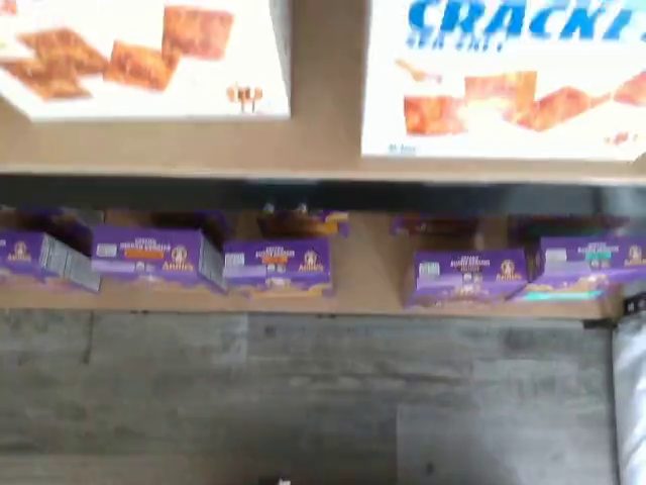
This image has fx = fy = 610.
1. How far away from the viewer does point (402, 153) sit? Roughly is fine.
31 cm
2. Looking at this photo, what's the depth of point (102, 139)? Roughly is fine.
33 cm
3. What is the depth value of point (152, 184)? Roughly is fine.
35 cm
